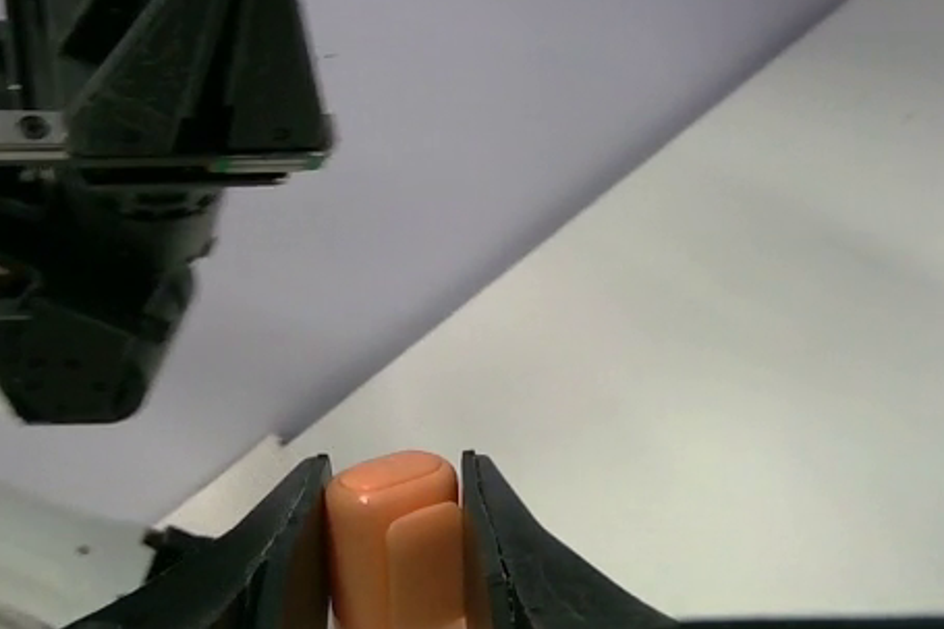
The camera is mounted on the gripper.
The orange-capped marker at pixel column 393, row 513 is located 1.6 centimetres from the end effector's fingertips.
